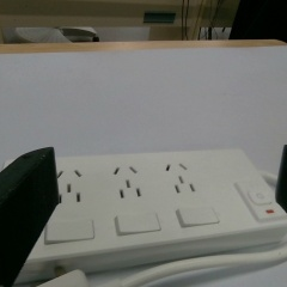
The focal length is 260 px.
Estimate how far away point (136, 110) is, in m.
0.320
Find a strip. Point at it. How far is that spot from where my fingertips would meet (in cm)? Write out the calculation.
Where the fingertips would meet: pixel (162, 158), depth ~ 11.2 cm
Strip: pixel (154, 202), depth ~ 18.7 cm
Forward = object depth - fingertip depth = 18.7 - 11.2 = 7.5 cm
Right of the fingertips ~ 0.2 cm
Down from the fingertips ~ 3.6 cm
Distance = sqrt(forward**2 + right**2 + down**2) = sqrt(7.5**2 + 0.2**2 + 3.6**2) = 8.3 cm
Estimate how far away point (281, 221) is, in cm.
18.9
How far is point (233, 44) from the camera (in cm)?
61.9
